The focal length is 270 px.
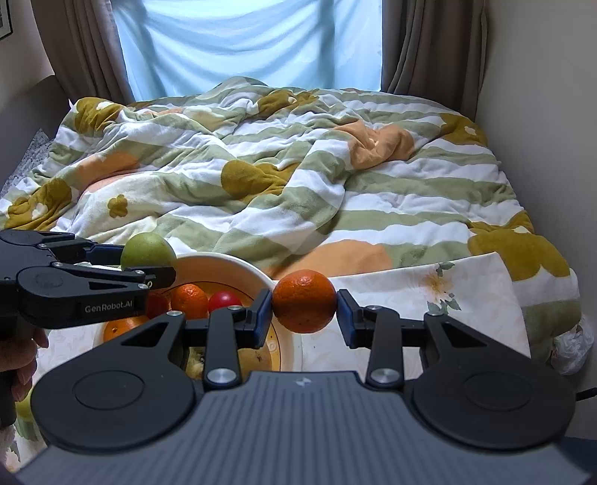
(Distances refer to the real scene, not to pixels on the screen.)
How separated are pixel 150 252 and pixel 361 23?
4.230ft

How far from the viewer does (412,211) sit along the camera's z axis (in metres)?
0.574

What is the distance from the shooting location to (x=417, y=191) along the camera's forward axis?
616 mm

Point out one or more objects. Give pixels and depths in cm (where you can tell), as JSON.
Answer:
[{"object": "bowl", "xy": [238, 267], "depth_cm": 24.6}, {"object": "striped duvet", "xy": [291, 175]}, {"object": "cloth", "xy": [474, 294], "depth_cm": 23.9}, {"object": "apple", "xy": [147, 251], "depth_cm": 20.2}]

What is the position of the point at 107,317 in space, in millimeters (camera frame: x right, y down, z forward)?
(-107, 49, 120)

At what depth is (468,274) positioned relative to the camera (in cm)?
25.3

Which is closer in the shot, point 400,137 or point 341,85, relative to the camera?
point 400,137

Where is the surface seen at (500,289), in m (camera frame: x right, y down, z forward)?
(0.207, 0.063, 0.231)

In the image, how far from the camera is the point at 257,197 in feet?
1.806

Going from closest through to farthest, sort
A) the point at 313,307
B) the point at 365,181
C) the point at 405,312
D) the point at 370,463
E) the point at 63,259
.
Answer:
the point at 370,463
the point at 313,307
the point at 63,259
the point at 405,312
the point at 365,181

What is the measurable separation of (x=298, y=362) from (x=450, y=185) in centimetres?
58.9

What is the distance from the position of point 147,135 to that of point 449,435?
89.2cm

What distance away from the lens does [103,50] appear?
0.855 metres

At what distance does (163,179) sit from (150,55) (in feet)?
3.290

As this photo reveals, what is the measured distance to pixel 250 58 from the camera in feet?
3.707

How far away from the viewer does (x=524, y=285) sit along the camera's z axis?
0.334 meters

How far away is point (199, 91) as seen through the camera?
49.10 inches
